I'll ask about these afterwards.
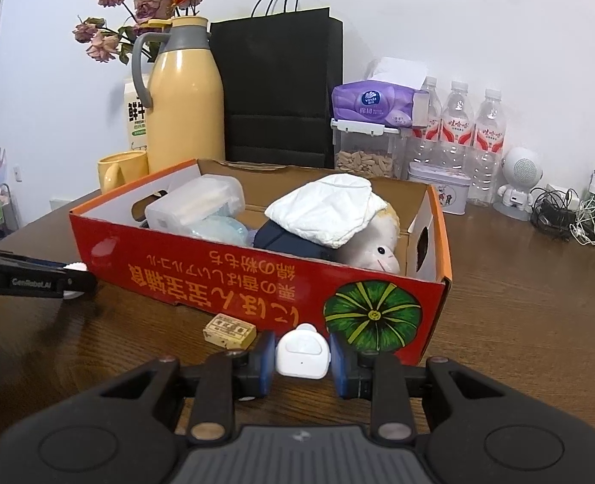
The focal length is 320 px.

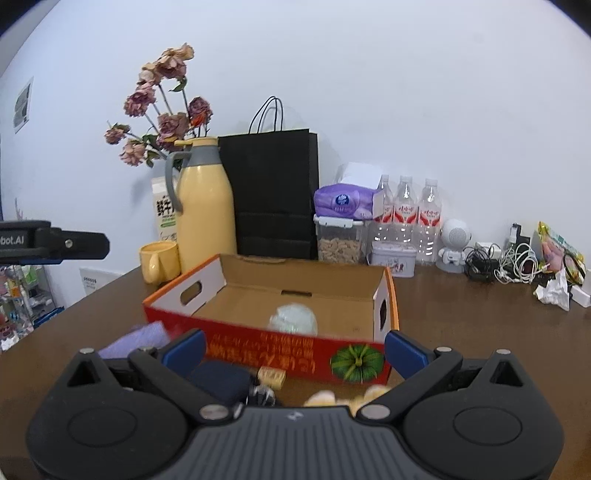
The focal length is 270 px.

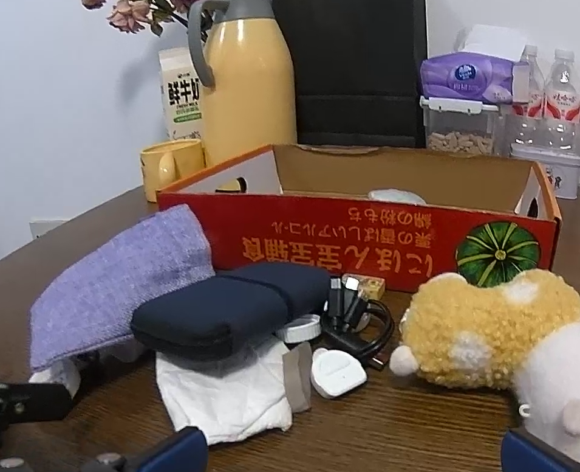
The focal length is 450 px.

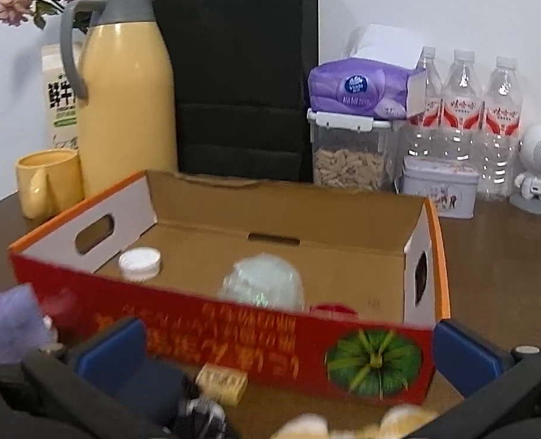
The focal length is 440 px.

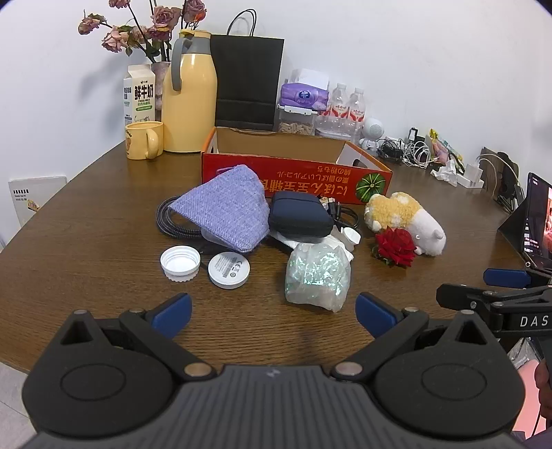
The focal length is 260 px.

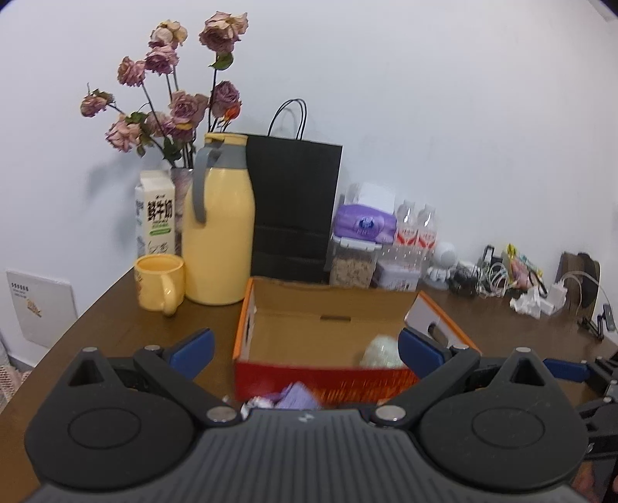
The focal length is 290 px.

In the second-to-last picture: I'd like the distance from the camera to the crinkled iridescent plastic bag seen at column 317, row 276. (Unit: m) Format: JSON {"answer_m": 0.208}
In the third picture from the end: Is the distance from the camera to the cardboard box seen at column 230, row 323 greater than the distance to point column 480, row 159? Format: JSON {"answer": false}
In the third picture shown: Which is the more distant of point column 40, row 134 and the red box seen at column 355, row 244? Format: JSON {"answer": "point column 40, row 134"}
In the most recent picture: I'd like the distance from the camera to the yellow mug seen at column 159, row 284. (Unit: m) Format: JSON {"answer_m": 0.442}
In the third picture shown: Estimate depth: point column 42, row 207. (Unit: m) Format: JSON {"answer_m": 1.289}
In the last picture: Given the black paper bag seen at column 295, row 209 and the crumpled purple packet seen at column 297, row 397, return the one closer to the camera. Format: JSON {"answer": "crumpled purple packet"}
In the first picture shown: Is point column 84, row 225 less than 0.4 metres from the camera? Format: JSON {"answer": true}
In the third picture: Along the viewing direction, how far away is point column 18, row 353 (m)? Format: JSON {"answer_m": 0.303}
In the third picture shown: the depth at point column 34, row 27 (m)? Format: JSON {"answer_m": 1.067}
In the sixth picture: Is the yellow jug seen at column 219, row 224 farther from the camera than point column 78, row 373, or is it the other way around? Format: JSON {"answer": "yellow jug seen at column 219, row 224"}
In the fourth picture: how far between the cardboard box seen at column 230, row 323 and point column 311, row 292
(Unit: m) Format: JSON {"answer_m": 0.146}
